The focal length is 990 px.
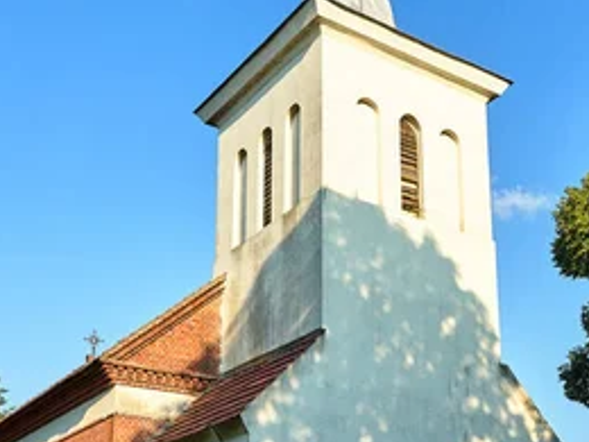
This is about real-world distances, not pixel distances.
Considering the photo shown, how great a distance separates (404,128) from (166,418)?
7.19 meters

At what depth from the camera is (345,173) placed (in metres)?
17.9

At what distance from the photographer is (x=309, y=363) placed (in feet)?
52.8

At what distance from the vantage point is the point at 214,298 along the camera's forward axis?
20.1 m

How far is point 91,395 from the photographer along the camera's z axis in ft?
63.4

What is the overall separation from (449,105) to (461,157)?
3.66ft

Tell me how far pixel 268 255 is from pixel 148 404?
356 centimetres

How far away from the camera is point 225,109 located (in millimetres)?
21834

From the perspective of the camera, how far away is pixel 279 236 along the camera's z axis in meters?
18.6

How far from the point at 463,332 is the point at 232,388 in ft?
14.5

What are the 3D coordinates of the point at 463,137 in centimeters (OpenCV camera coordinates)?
(344, -170, 1997)

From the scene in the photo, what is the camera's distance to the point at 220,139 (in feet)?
72.4

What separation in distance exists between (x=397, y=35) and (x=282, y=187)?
3.71m

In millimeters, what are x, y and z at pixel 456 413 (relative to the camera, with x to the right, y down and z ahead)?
(2917, 3469, 17487)

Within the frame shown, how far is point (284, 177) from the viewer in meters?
19.1

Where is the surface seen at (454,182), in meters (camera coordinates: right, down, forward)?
(3.20, -0.77, 19.64)

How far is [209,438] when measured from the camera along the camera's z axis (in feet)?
52.7

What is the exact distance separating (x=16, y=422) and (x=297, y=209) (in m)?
9.62
